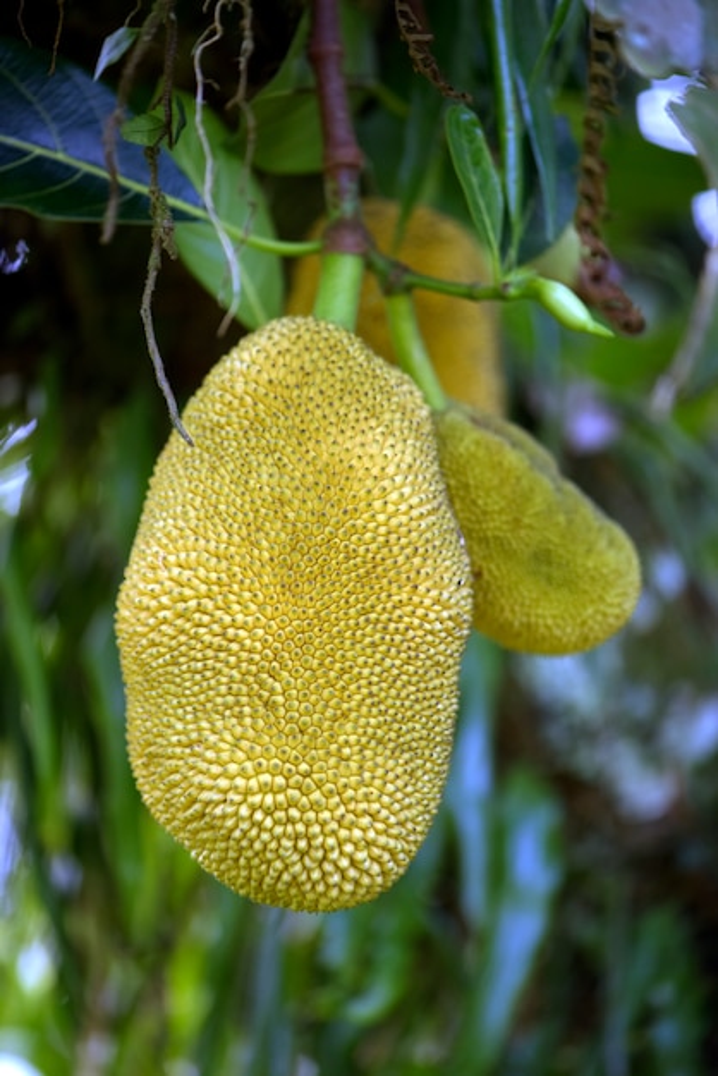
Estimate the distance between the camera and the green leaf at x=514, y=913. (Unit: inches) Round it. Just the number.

73

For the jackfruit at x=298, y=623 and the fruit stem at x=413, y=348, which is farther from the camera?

fruit stem

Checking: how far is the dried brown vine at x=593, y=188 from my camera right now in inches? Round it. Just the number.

47

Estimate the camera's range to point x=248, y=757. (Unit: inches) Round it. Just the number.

39

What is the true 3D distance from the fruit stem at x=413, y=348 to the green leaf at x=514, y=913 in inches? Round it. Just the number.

33

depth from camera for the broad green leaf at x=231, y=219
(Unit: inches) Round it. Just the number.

47

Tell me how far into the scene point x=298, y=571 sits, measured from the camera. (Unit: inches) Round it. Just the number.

40

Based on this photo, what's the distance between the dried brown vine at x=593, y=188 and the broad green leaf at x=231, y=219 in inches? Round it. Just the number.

9

